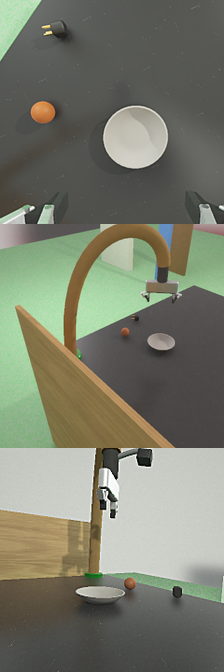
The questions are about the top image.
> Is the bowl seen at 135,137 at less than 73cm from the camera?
yes
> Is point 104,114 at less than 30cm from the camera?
no
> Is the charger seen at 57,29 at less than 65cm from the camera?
yes
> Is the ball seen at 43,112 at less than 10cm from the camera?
no
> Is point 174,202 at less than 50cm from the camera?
yes
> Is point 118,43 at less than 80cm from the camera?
yes
